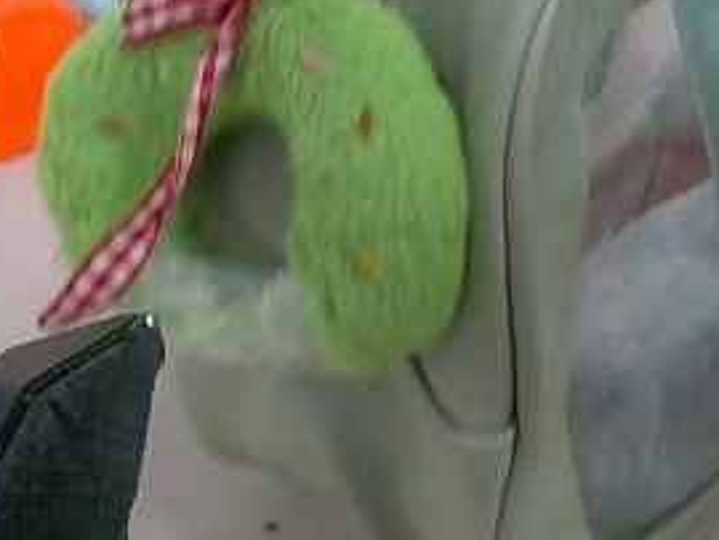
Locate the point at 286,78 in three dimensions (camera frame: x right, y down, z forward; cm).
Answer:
(-0.9, -2.5, 14.1)

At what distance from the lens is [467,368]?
15.6 centimetres

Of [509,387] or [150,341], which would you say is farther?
[509,387]

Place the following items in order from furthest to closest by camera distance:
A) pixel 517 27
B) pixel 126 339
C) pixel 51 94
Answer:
pixel 51 94
pixel 517 27
pixel 126 339

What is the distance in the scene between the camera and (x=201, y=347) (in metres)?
0.167

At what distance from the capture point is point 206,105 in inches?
5.80

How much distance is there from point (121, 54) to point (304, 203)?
0.036 meters

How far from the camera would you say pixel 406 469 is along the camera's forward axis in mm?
175

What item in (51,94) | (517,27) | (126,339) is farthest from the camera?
(51,94)

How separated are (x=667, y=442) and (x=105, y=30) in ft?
0.415

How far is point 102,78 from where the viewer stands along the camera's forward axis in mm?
154

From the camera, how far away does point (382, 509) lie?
18.5 cm

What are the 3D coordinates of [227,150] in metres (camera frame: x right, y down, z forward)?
(-0.019, -0.018, 0.157)

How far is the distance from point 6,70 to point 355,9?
0.893 ft

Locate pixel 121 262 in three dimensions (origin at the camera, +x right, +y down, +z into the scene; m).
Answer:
(-0.034, -0.001, 0.156)

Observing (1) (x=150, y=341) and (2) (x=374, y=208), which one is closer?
(1) (x=150, y=341)

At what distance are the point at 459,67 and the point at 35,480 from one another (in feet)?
0.284

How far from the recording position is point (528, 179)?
5.49 inches

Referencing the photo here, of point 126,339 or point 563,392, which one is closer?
point 126,339

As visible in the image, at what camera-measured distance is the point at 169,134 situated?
0.506 ft

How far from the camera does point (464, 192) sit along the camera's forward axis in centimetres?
14.2

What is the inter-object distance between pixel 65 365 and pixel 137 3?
0.255ft

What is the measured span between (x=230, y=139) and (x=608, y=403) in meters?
0.083
